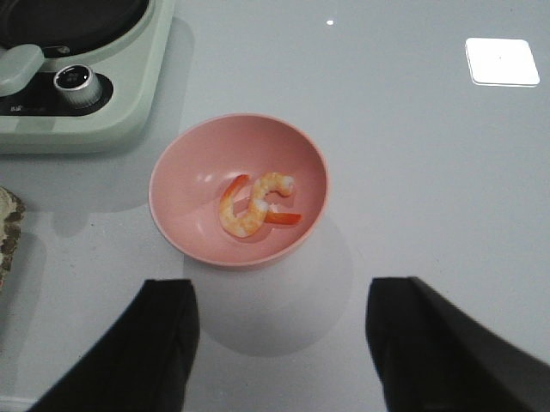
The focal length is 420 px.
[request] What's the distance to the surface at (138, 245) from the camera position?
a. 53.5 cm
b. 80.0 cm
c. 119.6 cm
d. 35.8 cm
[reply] d. 35.8 cm
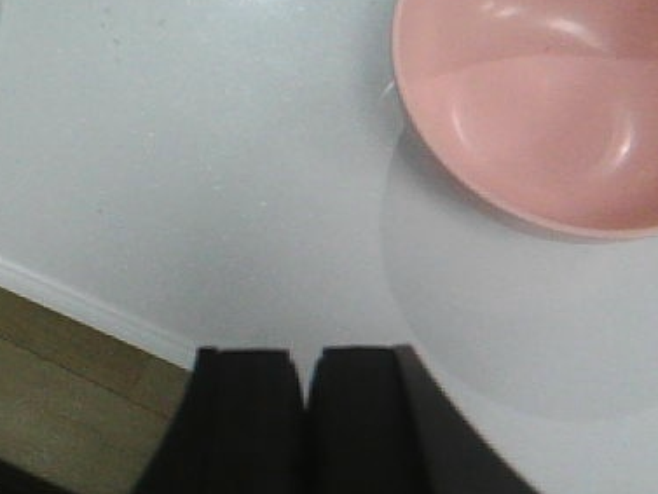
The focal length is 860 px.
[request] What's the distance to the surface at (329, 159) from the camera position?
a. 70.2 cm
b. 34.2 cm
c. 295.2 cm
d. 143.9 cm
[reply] b. 34.2 cm
